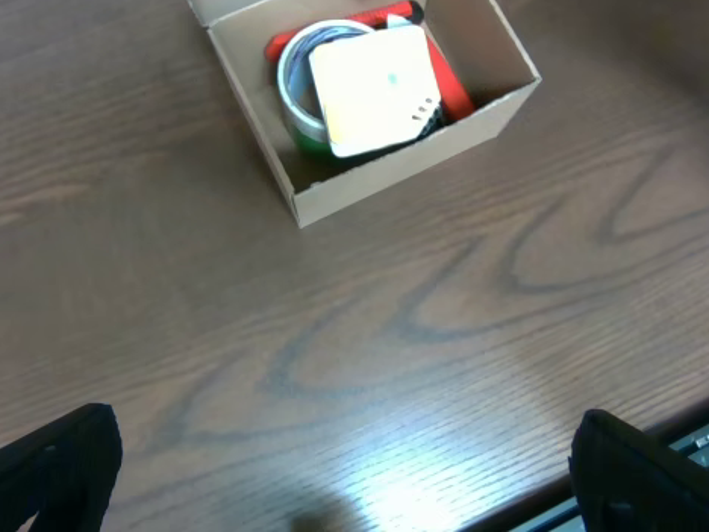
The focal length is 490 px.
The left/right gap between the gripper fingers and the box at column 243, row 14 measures 70 millimeters left.
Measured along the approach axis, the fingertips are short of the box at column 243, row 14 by 312 millimeters.
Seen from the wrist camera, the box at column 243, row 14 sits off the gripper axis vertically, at 75 millimeters up.
